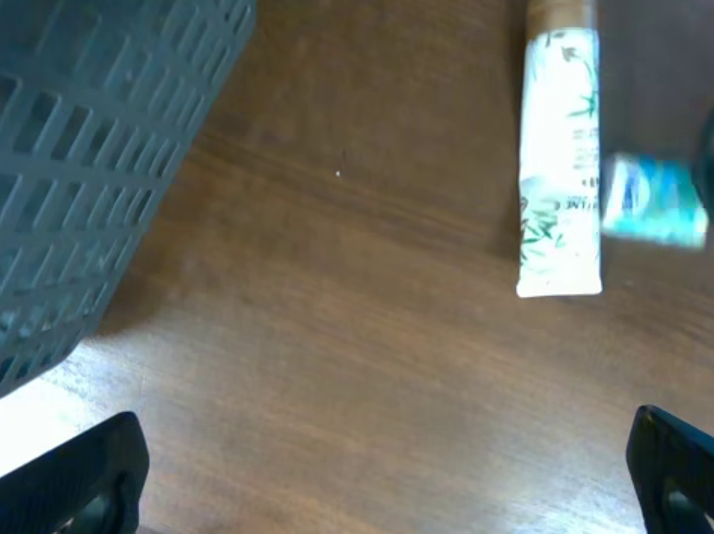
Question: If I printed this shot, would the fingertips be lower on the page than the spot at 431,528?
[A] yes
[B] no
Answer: [B]

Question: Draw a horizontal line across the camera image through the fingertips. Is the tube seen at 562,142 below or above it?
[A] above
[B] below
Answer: [A]

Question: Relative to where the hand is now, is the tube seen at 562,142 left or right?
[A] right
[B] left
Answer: [A]

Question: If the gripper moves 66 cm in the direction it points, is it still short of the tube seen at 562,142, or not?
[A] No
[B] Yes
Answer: [A]

